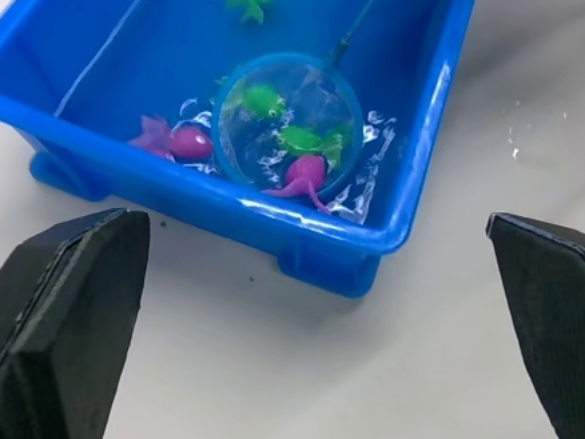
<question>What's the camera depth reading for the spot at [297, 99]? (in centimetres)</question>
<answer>approx. 25.6 cm</answer>
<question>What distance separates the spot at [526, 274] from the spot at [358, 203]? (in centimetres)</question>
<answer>approx. 16.6 cm</answer>
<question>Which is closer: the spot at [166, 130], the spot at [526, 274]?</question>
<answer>the spot at [526, 274]</answer>
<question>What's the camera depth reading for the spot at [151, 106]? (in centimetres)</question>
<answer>approx. 27.2 cm</answer>
